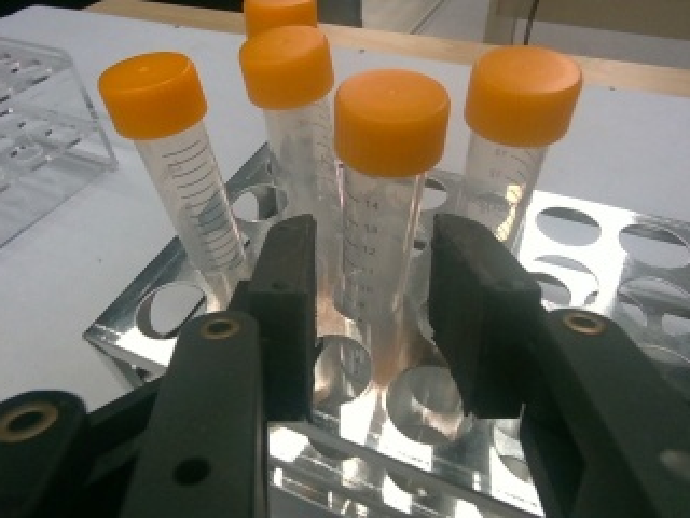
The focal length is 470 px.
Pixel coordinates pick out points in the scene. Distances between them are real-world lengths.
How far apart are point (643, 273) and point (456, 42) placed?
40.5 cm

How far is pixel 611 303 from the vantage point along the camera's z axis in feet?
0.394

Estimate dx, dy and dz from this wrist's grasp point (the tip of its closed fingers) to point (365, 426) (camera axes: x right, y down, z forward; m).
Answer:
(-0.003, 0.030, -0.011)

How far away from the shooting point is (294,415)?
82mm

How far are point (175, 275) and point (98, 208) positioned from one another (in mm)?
171

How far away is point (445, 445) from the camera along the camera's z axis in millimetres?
97

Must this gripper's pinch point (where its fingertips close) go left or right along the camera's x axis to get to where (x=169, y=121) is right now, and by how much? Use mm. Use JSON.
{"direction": "left", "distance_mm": 45}

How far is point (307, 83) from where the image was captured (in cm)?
10.4

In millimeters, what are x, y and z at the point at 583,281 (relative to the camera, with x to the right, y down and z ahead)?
(64, 6, 125)

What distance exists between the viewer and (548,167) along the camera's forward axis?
284 mm

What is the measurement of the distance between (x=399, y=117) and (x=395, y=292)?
37 millimetres

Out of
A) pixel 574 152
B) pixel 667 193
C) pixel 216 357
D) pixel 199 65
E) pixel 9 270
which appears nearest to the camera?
pixel 216 357

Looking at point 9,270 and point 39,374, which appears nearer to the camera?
point 39,374

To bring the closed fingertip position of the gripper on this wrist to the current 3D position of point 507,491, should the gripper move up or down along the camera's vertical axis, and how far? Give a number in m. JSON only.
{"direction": "down", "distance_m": 0.038}

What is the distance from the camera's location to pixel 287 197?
122 millimetres

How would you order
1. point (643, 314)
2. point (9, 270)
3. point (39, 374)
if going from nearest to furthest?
1. point (643, 314)
2. point (39, 374)
3. point (9, 270)

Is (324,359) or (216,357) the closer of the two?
(216,357)

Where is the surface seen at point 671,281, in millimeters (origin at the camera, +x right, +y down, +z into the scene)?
(87, 6, 124)

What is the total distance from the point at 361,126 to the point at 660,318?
93 mm

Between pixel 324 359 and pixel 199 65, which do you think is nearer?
pixel 324 359

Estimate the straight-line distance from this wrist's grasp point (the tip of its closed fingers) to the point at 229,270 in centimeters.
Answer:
4.2

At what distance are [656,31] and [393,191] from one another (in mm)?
1552

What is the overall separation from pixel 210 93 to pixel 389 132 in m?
0.327

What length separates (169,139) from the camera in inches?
4.06

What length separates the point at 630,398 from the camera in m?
0.057

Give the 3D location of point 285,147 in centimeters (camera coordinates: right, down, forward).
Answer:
(-1.5, -2.8, 11.9)

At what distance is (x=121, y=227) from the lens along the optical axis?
0.846 ft
